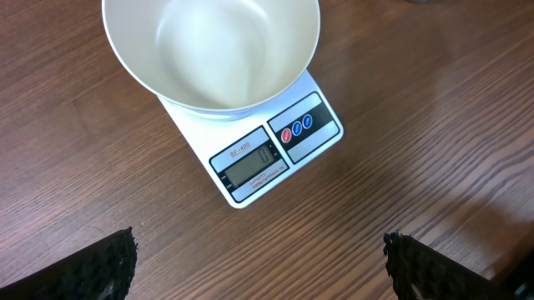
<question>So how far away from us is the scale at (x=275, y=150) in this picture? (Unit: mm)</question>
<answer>289 mm</answer>
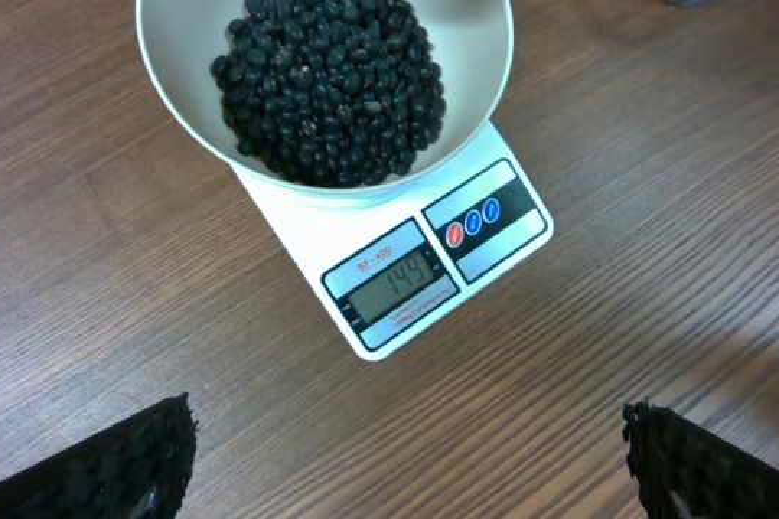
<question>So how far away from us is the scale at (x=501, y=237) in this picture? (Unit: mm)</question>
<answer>299 mm</answer>
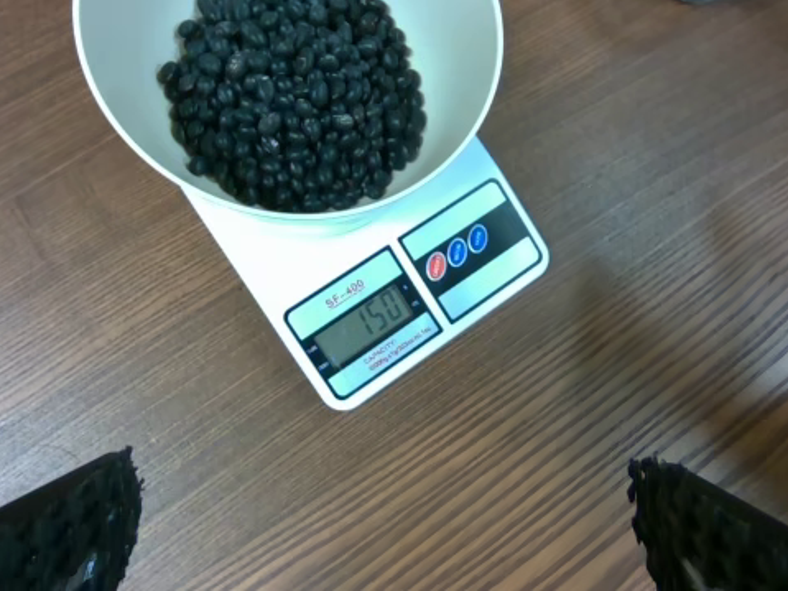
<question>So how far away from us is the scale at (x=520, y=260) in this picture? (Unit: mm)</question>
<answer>302 mm</answer>
